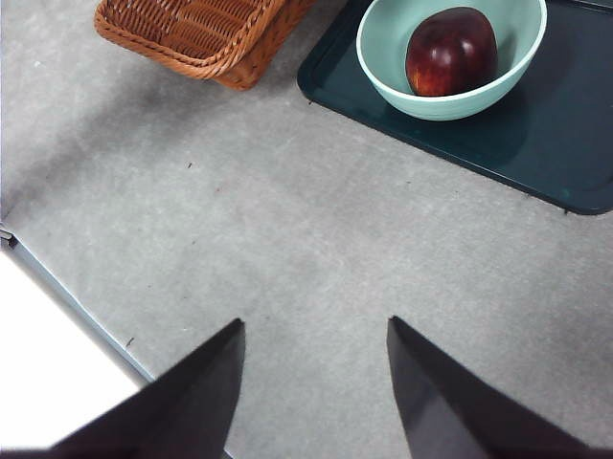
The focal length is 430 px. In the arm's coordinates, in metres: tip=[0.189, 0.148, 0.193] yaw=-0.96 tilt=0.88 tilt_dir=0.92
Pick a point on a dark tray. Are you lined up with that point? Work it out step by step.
Dark tray: at (541, 142)
Where the gripper would land if lowered vertically: (409, 390)
Gap right in the picture ≈ 0.104 m
Gap up in the picture ≈ 0.155 m
Picture right, in the arm's axes = (cos(yaw), sin(yaw)) = (cos(-0.96), sin(-0.96)) = (0.574, -0.819)
Picture up, in the arm's axes = (-sin(yaw), cos(yaw)) = (0.819, 0.574)
Move = gap right × picture right + gap up × picture up = 0.104 × (0.574, -0.819) + 0.155 × (0.819, 0.574) = (0.187, 0.004) m
Target = tip + move = (0.189, 0.148) + (0.187, 0.004) = (0.376, 0.152) m
Distance to move = √(0.187² + 0.004²) = 0.187 m
Lined up (within 0.02 m)? 0.187 ≥ 0.02, so no
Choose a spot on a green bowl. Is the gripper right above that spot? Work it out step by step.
Green bowl: at (390, 21)
Where the gripper would land if lowered vertically: (409, 390)
Gap right in the picture ≈ 0.017 m (as if seen from straight overhead; perspective puts the point's pixel left of the landing spot)
Gap up in the picture ≈ 0.255 m
Picture right, in the arm's axes = (cos(yaw), sin(yaw)) = (cos(-0.96), sin(-0.96)) = (0.574, -0.819)
Picture up, in the arm's axes = (-sin(yaw), cos(yaw)) = (0.819, 0.574)
Move = gap right × picture right + gap up × picture up = 0.017 × (0.574, -0.819) + 0.255 × (0.819, 0.574) = (0.219, 0.132) m
Target = tip + move = (0.189, 0.148) + (0.219, 0.132) = (0.408, 0.280) m
Distance to move = √(0.219² + 0.132²) = 0.256 m
Lined up (within 0.02 m)? 0.256 ≥ 0.02, so no
